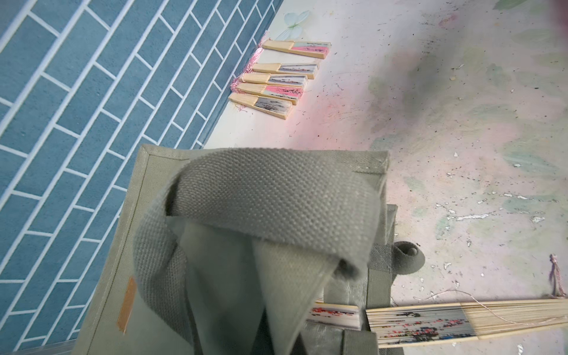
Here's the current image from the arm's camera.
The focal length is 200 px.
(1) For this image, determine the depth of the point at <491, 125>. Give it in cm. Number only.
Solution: 28.6
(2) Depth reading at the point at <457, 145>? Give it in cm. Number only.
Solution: 29.6
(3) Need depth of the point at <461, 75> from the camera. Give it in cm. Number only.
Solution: 32.3
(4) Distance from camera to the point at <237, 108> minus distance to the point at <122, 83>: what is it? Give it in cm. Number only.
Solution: 13.6
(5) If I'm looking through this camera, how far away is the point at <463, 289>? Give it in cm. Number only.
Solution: 24.8
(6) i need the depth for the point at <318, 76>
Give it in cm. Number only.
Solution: 44.5
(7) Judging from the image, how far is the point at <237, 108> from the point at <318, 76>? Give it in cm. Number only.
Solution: 21.8
